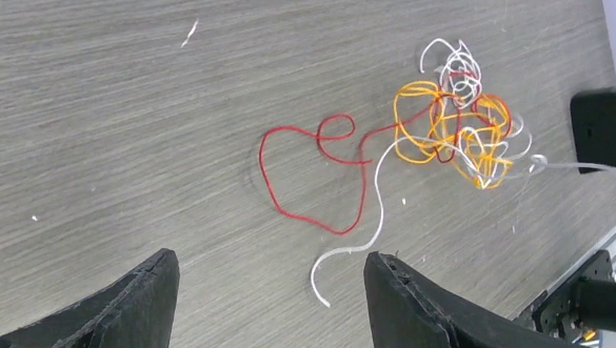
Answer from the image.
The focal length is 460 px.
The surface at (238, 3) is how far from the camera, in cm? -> Around 34.7 cm
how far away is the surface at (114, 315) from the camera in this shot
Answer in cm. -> Around 8.5 cm
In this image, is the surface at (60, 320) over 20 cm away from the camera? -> No
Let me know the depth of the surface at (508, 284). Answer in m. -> Around 0.527 m
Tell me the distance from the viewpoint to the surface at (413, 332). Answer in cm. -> Around 9.7 cm
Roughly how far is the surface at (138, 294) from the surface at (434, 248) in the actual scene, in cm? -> Around 39.5 cm
